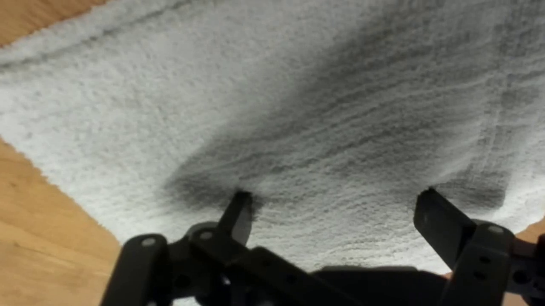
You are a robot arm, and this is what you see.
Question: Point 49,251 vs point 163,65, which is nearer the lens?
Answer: point 163,65

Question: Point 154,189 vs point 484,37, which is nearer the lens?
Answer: point 484,37

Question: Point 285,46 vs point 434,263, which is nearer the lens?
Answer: point 285,46

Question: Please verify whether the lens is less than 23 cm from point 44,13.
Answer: yes

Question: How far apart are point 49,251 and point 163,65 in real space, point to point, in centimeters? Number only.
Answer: 14.1

